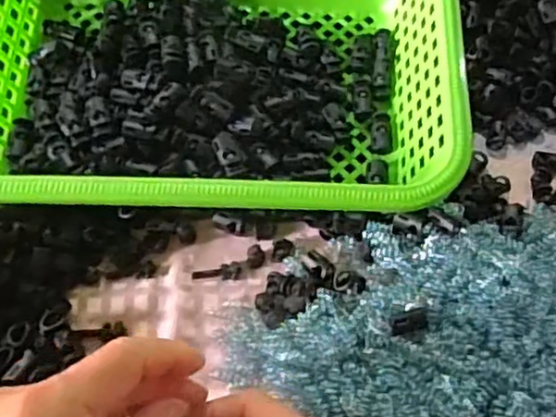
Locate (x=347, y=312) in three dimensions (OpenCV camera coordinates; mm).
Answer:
(39, 56, 364)

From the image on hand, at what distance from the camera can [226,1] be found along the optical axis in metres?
0.473

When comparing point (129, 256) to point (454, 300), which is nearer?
point (454, 300)

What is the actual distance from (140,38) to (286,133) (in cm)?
11.8

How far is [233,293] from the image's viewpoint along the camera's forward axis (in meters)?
0.399

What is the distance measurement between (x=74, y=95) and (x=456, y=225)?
252mm

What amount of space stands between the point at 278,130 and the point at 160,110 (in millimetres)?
73

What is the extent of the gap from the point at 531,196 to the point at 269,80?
0.621 feet

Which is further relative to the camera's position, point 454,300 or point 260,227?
point 260,227

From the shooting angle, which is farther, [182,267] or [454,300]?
[182,267]

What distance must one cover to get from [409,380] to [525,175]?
177 millimetres

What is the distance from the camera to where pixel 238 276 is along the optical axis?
407 mm

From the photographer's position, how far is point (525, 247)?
15.12 inches

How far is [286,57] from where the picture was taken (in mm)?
447

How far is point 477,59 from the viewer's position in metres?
0.458

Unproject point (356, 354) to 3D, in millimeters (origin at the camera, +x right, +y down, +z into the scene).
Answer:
(43, 77, 351)

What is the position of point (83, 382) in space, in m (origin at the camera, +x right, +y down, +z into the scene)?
(-0.071, 0.064, 0.261)

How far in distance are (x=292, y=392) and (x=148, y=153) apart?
0.543 ft

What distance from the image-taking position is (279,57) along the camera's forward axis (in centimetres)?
44.6

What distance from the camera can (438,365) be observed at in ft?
1.115

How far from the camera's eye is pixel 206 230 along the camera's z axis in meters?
0.422
